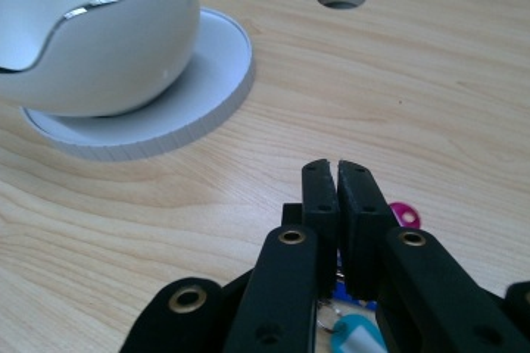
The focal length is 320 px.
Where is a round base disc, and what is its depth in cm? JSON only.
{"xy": [178, 103], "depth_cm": 21.5}
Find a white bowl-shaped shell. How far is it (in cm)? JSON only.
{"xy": [90, 44], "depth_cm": 14.7}
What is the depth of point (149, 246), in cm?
17.3
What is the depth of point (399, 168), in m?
0.200
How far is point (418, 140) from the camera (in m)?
0.213
